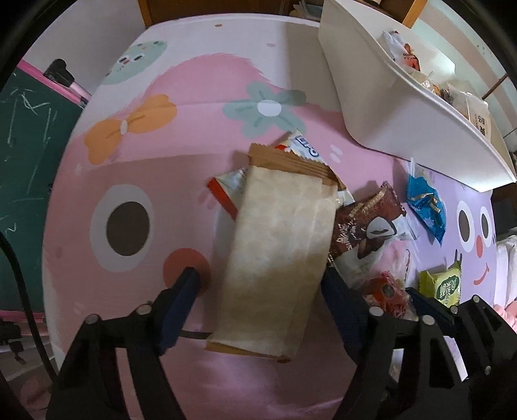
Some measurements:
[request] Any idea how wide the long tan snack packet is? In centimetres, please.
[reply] It measures about 5.3 centimetres.
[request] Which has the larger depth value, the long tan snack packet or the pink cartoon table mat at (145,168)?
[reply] The pink cartoon table mat is farther.
